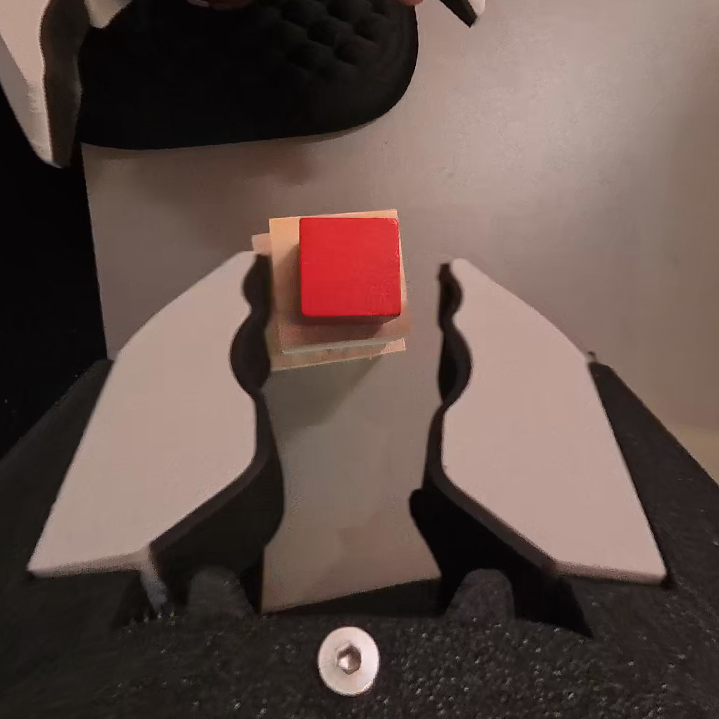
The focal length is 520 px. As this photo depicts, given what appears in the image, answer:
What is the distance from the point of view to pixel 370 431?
24.2 centimetres

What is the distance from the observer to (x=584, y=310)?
0.835 feet

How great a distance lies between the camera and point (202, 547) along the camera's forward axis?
69mm

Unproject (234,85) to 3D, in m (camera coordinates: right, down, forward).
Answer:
(-0.056, -0.124, 0.219)

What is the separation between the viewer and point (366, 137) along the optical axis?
0.244 metres

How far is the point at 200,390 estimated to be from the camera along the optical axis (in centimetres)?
8.6

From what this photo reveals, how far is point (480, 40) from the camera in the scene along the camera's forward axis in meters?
0.251

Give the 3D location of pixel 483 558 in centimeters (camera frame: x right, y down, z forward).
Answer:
(1.6, 2.6, 7.3)

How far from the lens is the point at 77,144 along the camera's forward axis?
0.231 metres

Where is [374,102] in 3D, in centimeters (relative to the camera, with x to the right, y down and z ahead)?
(0.7, -12.2, 23.2)

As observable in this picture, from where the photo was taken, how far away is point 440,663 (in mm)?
53

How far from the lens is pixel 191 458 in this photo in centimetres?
7.6
